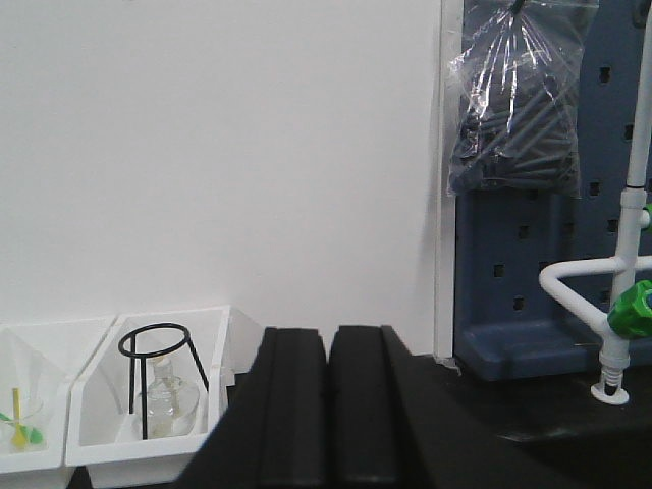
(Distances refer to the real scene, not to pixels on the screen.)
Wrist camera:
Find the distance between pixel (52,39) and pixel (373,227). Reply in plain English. Somewhere around 48.1 cm.
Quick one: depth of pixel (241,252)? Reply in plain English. It's roughly 72.4 cm from the lens.
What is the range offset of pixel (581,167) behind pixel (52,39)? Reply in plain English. I'd say 9.6 cm.
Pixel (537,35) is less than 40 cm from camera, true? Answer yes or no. no
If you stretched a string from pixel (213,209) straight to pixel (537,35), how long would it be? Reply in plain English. 48.1 cm
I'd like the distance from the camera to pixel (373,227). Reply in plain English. 73.9 cm.
